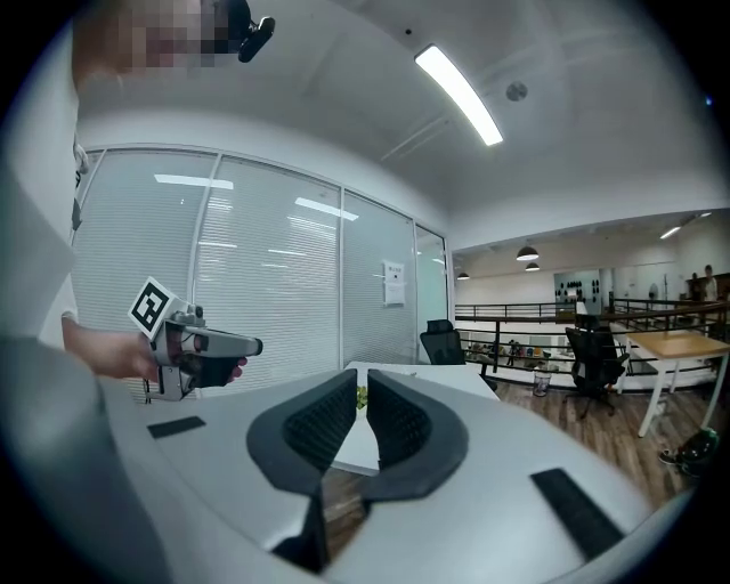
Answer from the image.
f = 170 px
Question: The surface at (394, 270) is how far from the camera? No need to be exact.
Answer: 6 feet

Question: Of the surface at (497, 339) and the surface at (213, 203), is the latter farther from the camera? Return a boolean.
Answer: false

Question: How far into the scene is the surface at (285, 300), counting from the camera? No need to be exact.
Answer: 4 feet

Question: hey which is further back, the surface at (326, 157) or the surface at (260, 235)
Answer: the surface at (326, 157)

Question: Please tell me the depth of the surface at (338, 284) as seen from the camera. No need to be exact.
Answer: 5 feet

